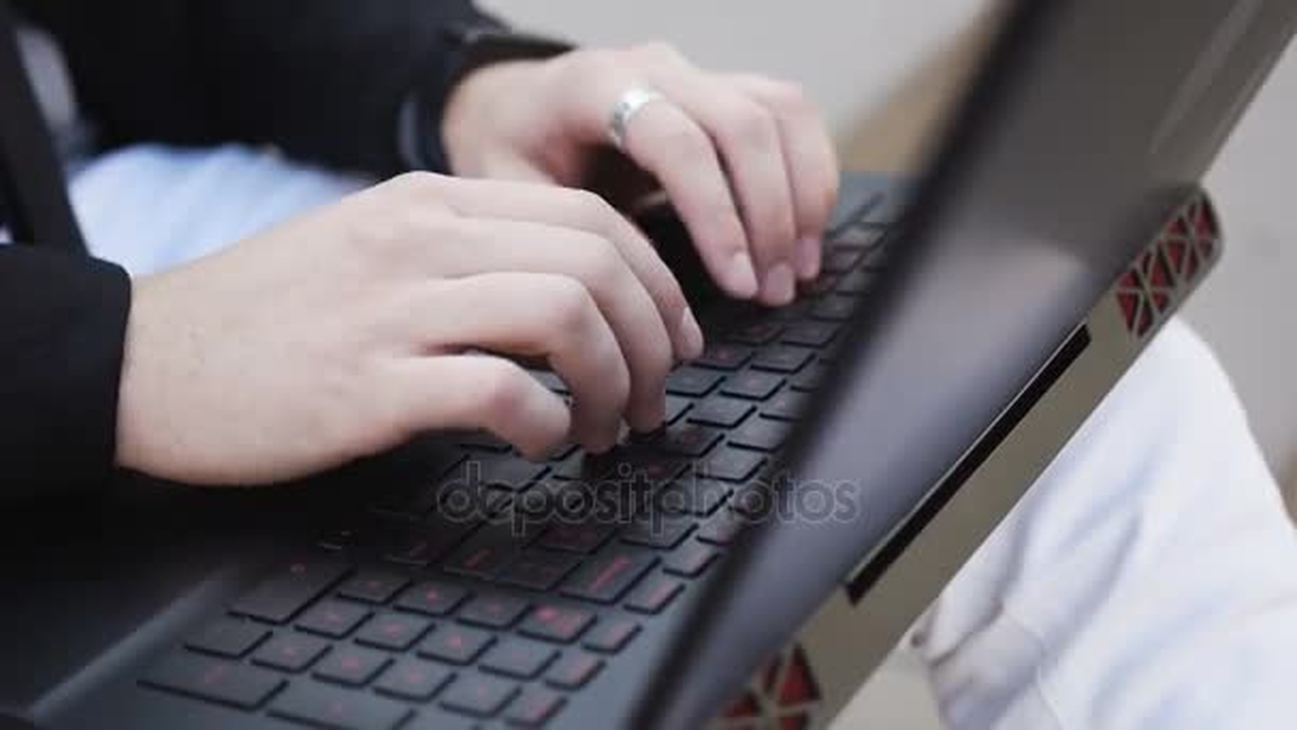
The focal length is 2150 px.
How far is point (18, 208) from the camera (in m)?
0.701
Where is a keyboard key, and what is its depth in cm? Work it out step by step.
Pixel: (214, 679)
Endpoints: (150, 671), (278, 688)
Size in pixels = √((278 − 150)² + (688 − 671)²) = 129 px
True size ≈ 2.9 cm
Depth = focal length × true size ÷ size in pixels = 2150 × 2.9 ÷ 129 = 48.3 cm
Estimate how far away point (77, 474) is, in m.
0.551
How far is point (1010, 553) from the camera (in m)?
0.623
